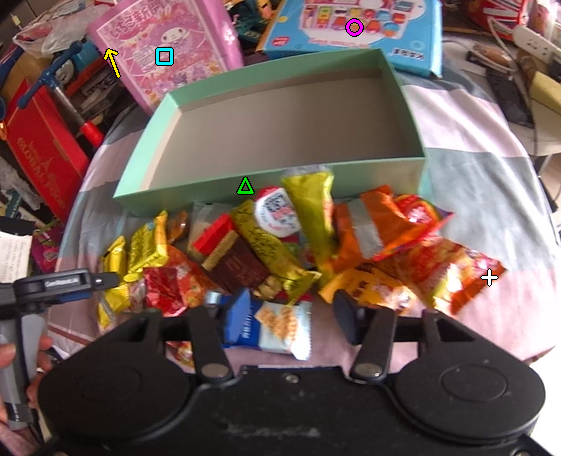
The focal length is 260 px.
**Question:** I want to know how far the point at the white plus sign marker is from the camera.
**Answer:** Its depth is about 14.0 cm.

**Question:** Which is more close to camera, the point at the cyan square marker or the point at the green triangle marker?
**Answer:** I'd say the point at the green triangle marker.

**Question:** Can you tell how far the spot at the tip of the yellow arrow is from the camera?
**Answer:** About 29.4 cm from the camera.

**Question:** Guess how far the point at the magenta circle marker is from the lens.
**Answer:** That's 35.5 cm.

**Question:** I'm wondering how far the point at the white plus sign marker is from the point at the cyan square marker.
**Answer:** Straight line: 54.6 cm.

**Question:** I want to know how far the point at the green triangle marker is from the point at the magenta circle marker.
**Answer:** Just about 37.2 cm.

